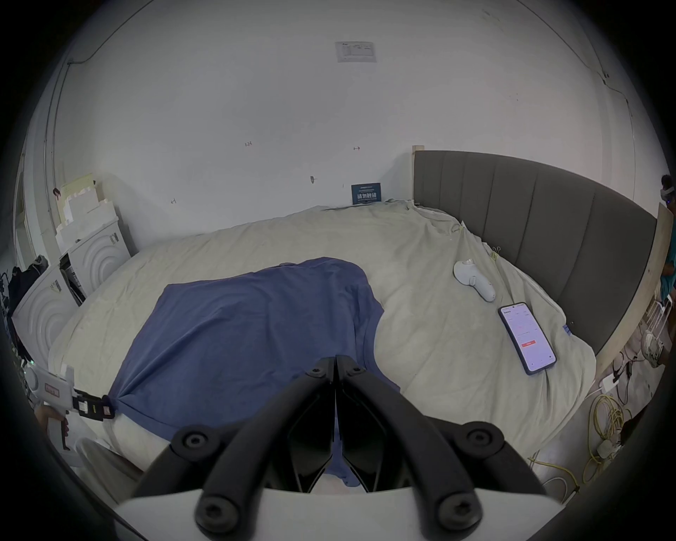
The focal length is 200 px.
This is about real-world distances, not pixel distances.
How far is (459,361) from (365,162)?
3.593ft

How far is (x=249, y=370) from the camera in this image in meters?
0.298

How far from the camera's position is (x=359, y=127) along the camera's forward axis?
930 millimetres

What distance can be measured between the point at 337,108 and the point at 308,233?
0.762 metres

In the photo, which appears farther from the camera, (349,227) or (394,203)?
(394,203)

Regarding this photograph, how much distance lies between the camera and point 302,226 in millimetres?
846

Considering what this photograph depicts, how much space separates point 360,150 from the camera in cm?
100.2

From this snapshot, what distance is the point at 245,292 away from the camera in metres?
0.470

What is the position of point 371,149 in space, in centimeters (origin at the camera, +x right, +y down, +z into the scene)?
(19.1, -69.3, 100.2)

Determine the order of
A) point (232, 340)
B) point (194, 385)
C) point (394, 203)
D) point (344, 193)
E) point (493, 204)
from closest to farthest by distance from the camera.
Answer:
point (194, 385), point (232, 340), point (493, 204), point (394, 203), point (344, 193)

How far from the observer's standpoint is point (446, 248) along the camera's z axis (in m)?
0.533

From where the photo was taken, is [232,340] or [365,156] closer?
[232,340]

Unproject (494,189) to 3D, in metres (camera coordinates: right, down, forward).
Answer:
(0.448, -0.235, 0.432)

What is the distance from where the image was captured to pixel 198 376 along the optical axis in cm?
27.6

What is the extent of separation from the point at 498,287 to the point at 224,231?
1.231 meters

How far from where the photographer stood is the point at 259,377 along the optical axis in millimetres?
286

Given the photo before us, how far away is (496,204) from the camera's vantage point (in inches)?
17.14

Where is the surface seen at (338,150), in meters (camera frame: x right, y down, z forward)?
(-0.001, -0.674, 0.996)

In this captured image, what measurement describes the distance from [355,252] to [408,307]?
25.8 centimetres

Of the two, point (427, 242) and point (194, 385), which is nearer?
point (194, 385)

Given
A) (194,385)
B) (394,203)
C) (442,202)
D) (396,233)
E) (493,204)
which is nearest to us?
(194,385)

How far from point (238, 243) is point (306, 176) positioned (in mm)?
560

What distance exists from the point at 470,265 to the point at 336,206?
2.942ft
